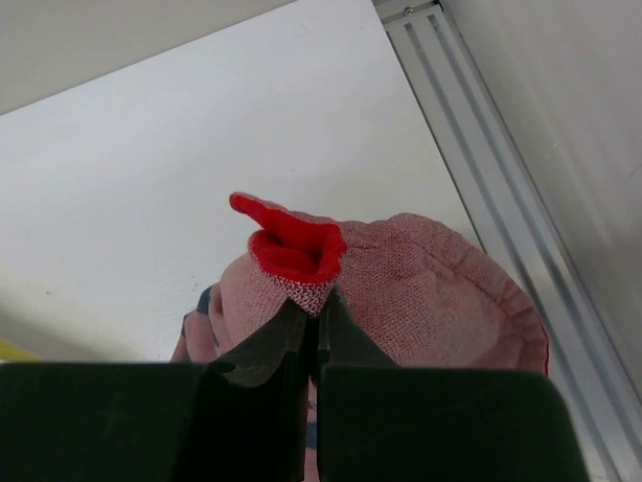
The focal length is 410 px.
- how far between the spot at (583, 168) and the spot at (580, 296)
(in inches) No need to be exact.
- Roughly 5 in.
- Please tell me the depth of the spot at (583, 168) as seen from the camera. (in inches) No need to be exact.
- Estimated at 14 in.
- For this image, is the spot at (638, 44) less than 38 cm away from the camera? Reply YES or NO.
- YES
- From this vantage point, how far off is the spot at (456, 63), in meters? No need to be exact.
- I'd estimate 0.47 m.
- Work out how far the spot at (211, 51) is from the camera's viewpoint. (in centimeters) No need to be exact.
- Maybe 50 cm.
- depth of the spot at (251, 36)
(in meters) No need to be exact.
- 0.50 m.
